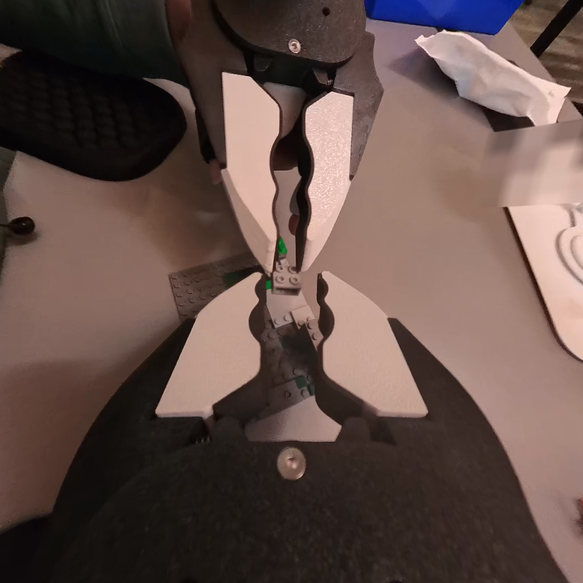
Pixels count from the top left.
Quick one: depth of the brick at (x=286, y=280), in cm? Round it. Spell it out.
Fourteen centimetres.
What is the depth value of the spot at pixel (x=263, y=73), in cm? Round it. Spell it out.
Twelve centimetres.
how far the spot at pixel (x=185, y=125) from the brick at (x=286, y=280)
Report lengths in cm. Round it. Spell it out.
Twenty-three centimetres.
